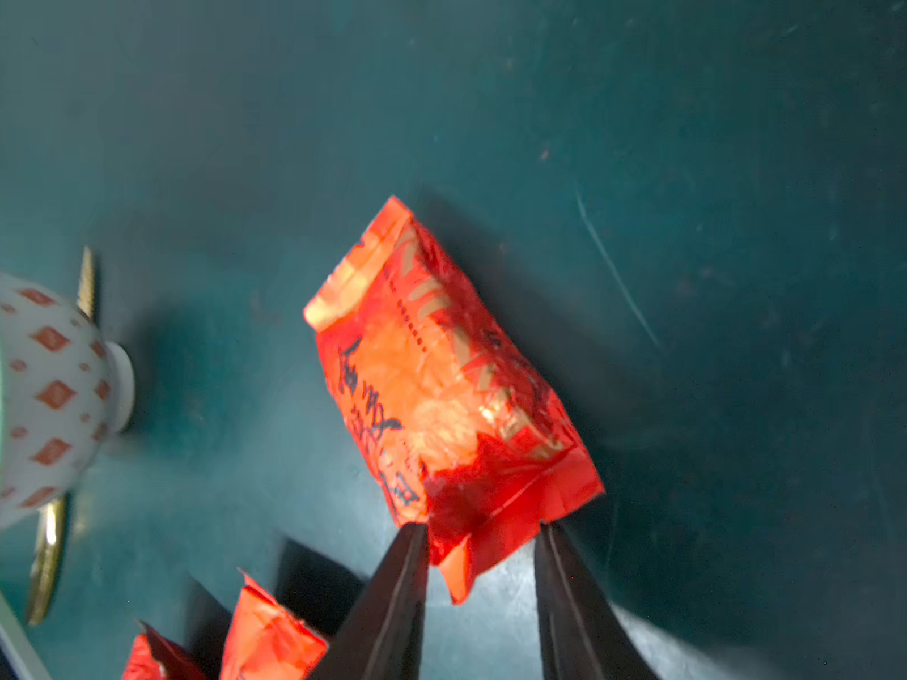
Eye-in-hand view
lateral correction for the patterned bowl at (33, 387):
left
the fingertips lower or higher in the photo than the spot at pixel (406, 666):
higher
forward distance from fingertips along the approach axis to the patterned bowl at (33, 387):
6 cm
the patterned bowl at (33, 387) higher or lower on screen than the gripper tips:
higher
